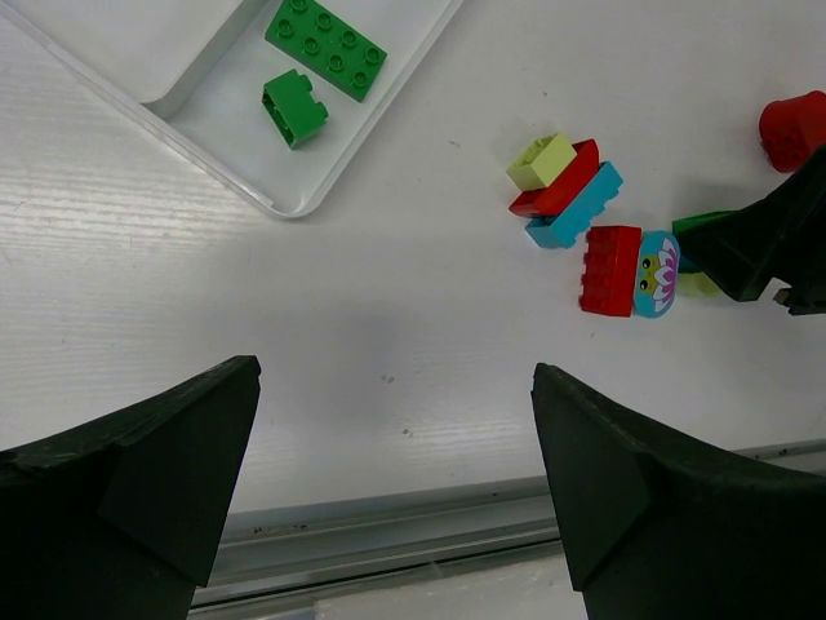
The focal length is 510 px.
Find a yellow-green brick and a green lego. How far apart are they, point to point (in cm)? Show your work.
Yellow-green brick: pixel (549, 155), depth ≈ 32.1 cm
Green lego: pixel (305, 31), depth ≈ 28.2 cm
Offset in the image plane ≈ 15.8 cm
Depth offset = 32.1 - 28.2 = 3.9 cm
Straight-line distance = √(offset in the image plane² + depth offset²) = √(15.8² + 3.9²) = 16.3 cm
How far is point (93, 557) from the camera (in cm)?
7.5
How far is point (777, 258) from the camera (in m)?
0.310
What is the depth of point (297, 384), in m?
0.319
